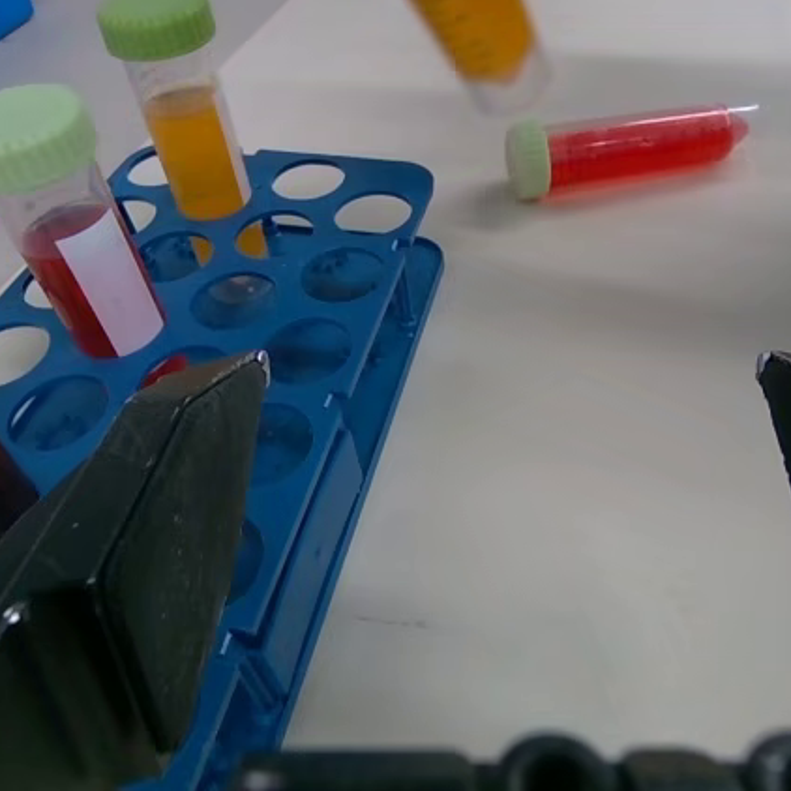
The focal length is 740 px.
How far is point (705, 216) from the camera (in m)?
0.326
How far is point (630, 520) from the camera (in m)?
0.223
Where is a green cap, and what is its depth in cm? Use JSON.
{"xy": [158, 21], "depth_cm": 22.2}
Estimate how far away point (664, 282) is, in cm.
29.7
